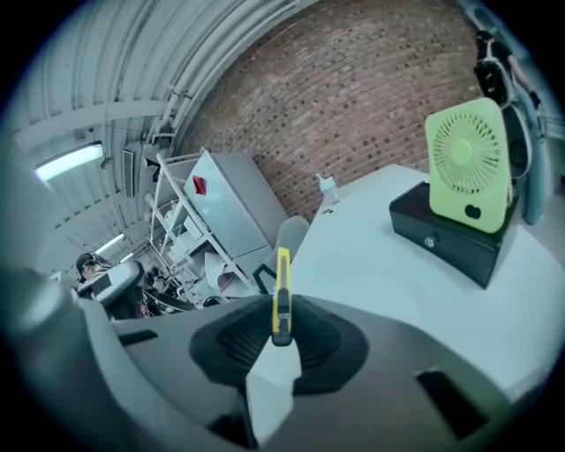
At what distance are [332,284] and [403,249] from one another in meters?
0.179

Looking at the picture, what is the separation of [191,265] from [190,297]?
1.673 meters

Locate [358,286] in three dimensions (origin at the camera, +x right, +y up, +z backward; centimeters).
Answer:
(15.0, -11.4, -23.8)

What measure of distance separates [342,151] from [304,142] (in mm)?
355

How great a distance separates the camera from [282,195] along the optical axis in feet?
4.789

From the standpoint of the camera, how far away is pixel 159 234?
106.18 inches

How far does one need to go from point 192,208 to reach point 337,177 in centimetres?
142.2

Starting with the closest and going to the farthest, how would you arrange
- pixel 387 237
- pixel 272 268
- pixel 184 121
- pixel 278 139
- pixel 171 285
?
pixel 387 237 → pixel 272 268 → pixel 278 139 → pixel 184 121 → pixel 171 285

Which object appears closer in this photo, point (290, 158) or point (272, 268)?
point (272, 268)

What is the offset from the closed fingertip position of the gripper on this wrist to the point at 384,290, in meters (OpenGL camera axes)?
(0.188, -0.055, -0.090)

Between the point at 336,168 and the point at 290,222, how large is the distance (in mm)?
731

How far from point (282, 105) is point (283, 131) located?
0.259 metres

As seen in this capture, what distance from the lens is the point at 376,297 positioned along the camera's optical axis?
196 mm

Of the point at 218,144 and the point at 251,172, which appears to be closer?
the point at 251,172

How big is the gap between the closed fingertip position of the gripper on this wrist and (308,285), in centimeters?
24.7

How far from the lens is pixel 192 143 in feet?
5.004

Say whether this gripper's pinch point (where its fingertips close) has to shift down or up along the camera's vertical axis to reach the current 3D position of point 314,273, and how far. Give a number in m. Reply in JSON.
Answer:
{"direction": "down", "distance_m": 0.066}

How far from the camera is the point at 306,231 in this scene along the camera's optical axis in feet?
2.486

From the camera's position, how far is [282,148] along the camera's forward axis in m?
1.203

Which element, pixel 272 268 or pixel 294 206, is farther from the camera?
pixel 294 206

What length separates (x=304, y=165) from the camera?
47.88 inches

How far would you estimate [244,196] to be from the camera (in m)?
0.992

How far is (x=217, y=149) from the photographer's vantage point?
144.7 cm

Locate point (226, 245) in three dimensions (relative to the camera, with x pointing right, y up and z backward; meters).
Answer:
(-0.564, -0.156, -1.241)

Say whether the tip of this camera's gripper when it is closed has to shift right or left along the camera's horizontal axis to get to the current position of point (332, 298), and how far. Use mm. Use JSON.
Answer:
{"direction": "right", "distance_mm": 106}

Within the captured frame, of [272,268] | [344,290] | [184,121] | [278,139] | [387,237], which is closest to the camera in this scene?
[344,290]

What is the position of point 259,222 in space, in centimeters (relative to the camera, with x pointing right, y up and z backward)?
(-19.1, 6.2, -103.9)
